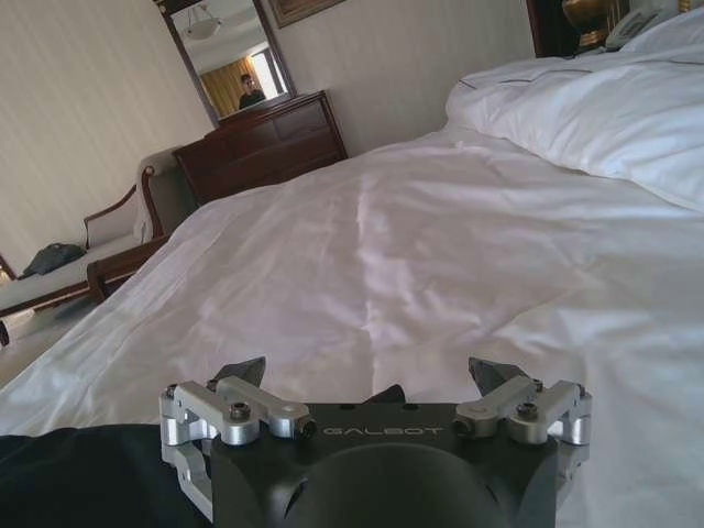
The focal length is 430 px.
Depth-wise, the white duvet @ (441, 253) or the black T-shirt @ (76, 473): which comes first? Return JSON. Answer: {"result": "black T-shirt"}
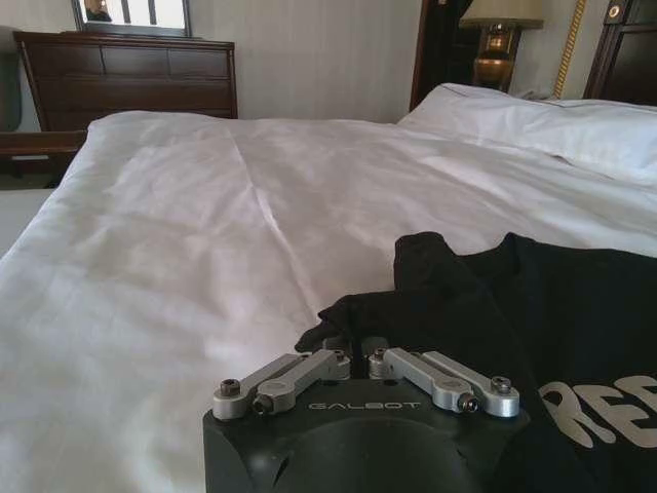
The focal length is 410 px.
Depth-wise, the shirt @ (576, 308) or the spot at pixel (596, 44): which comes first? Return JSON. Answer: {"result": "shirt @ (576, 308)"}
